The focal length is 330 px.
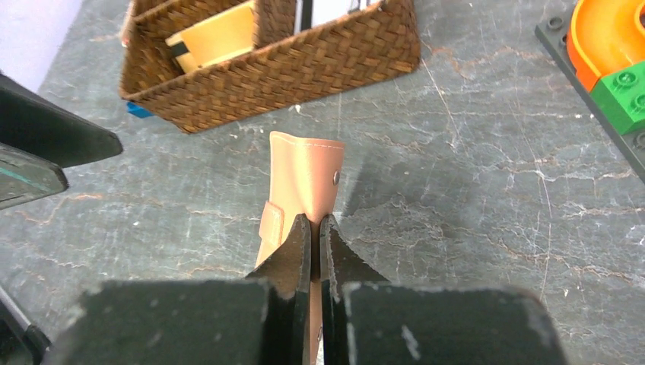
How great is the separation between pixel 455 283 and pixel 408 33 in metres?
0.178

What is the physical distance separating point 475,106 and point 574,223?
100 millimetres

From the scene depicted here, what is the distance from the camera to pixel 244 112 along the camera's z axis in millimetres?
319

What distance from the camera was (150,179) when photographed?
0.369 m

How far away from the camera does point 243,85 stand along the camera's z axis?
276 millimetres

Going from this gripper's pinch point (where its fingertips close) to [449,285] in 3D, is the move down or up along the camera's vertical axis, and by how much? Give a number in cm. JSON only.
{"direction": "down", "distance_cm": 5.1}

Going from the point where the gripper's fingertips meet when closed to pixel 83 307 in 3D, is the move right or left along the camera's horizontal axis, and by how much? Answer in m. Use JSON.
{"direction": "left", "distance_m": 0.022}

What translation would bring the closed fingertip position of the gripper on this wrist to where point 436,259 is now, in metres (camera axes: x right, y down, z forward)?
(0.081, 0.035, 0.075)

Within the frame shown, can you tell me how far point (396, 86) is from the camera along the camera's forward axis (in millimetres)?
271

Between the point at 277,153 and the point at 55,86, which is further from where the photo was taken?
the point at 55,86

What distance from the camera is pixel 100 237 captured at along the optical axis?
379 mm

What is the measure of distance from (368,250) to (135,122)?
338 mm

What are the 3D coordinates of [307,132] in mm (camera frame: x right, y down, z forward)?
(-12, -46, 296)

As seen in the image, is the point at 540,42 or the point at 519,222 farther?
the point at 540,42

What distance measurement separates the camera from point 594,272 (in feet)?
0.618

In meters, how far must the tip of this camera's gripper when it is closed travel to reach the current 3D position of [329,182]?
0.022

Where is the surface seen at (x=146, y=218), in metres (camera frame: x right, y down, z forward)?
(-0.189, 0.038, 0.354)

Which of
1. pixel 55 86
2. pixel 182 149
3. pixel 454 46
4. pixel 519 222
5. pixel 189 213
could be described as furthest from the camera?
pixel 55 86

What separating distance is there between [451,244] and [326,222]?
13.0cm

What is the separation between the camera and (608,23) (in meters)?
0.197

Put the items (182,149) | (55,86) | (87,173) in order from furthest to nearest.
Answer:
(55,86) → (87,173) → (182,149)

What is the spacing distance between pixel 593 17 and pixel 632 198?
0.366 ft

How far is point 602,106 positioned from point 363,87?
16.4cm

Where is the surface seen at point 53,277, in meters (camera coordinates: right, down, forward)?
(-0.325, 0.114, 0.396)

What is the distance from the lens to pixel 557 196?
0.673ft

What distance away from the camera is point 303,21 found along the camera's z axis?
0.306 meters

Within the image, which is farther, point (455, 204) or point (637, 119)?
point (455, 204)
